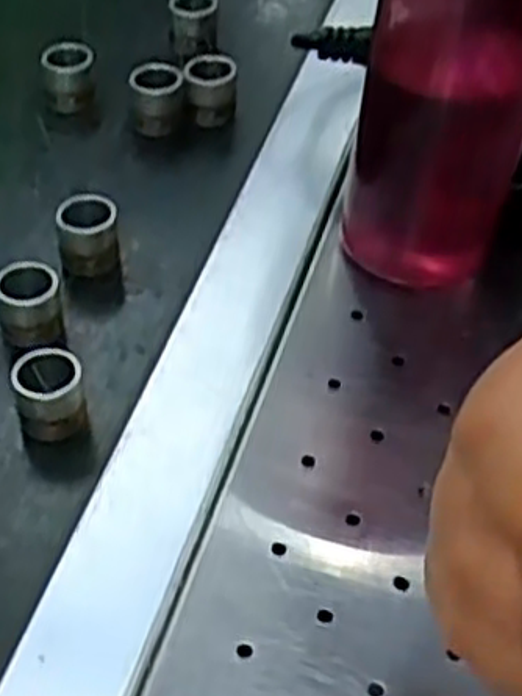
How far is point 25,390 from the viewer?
1.105 feet

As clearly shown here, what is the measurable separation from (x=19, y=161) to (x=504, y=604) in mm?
367

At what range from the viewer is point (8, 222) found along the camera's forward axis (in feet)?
1.44

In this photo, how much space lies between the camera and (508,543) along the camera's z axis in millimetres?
182

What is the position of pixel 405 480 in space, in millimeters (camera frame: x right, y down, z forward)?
(48, 45, 343)

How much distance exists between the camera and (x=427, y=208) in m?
0.41

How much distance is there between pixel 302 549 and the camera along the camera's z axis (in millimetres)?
318

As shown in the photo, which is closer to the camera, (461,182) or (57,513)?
(57,513)

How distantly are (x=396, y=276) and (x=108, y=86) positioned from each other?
180 millimetres

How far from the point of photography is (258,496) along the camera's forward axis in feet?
1.08

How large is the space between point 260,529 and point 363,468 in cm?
4.7

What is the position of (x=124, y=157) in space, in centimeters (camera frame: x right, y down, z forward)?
(-6.6, -8.9, 49.0)

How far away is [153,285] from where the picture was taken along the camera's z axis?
41.3 centimetres

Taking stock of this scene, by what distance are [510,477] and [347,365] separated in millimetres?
199

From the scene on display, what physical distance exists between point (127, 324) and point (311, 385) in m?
0.08

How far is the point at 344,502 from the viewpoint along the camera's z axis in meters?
0.33

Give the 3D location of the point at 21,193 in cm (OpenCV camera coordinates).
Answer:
(-11.0, -7.0, 46.4)

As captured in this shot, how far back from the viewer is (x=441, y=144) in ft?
1.25

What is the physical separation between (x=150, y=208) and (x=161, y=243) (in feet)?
0.08
